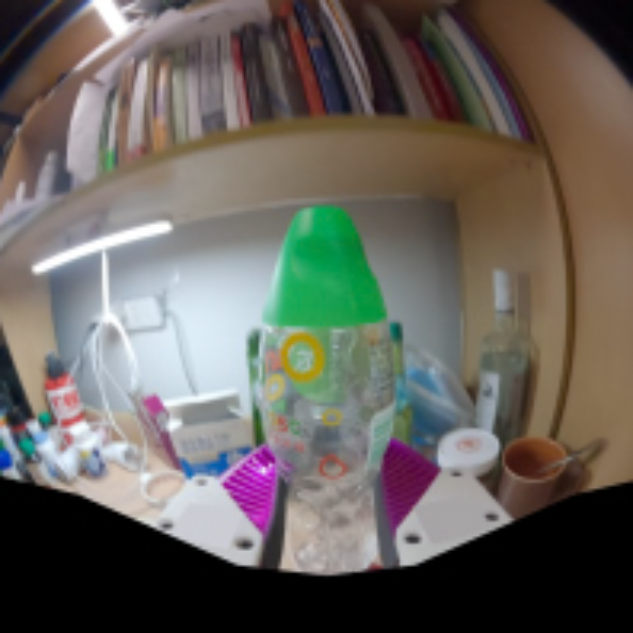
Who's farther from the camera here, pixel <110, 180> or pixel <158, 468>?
pixel <158, 468>

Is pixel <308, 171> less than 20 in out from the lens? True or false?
true

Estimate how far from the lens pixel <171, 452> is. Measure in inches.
15.9 in

